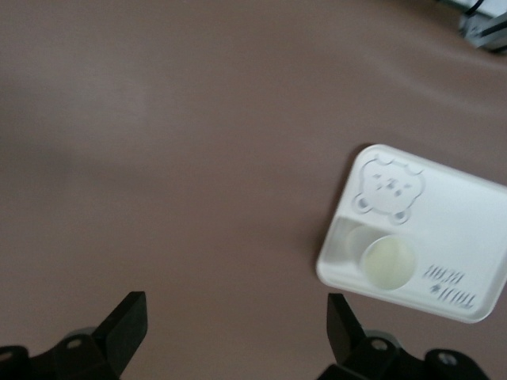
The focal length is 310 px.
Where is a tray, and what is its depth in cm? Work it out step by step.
Pixel: (464, 229)
Opposite edges: (400, 304), (447, 167)
Size in pixels = √((447 − 400)² + (304 − 167)²) = 145 px
True size ≈ 22.7 cm
Distance = focal length × true size ÷ size in pixels = 310 × 22.7 ÷ 145 = 48.5 cm
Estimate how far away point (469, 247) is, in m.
0.485
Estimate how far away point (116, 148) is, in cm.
41.8
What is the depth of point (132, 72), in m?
0.403
